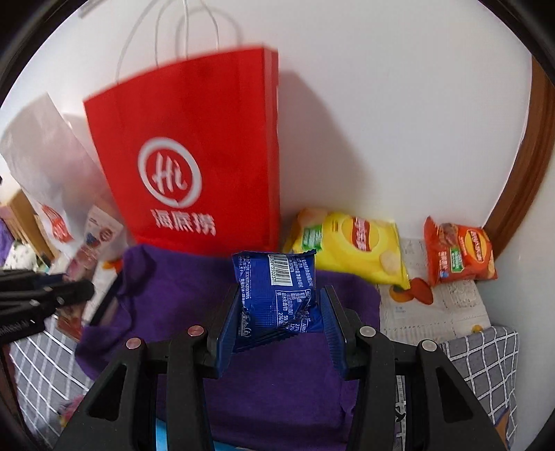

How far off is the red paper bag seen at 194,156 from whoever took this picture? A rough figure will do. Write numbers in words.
One hundred eighty-one millimetres.

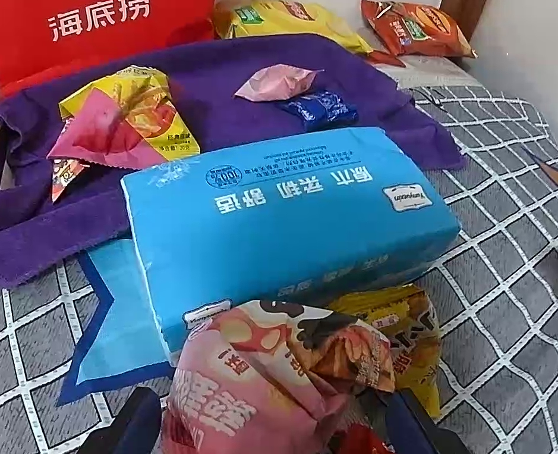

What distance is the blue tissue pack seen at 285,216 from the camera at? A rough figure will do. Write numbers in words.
One hundred fifty-six millimetres.

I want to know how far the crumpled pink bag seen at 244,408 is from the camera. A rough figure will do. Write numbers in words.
Ninety millimetres.

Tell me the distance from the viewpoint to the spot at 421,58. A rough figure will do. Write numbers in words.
Four hundred eighty-three millimetres.

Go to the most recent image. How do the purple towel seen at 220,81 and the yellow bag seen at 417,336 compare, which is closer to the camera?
The yellow bag.

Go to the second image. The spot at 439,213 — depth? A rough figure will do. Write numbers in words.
One hundred seventy-five millimetres.

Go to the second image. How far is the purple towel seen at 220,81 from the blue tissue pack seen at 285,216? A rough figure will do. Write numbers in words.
Two hundred thirty-four millimetres.

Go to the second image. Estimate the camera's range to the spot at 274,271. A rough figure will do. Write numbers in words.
One hundred forty-two millimetres.

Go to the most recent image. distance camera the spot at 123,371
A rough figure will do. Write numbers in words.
One hundred fifty-nine millimetres.

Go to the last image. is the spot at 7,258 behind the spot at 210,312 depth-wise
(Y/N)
Y.

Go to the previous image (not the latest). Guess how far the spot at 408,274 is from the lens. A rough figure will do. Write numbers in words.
Two hundred ninety-nine millimetres.

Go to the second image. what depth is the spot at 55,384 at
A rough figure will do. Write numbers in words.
One hundred fifty millimetres.

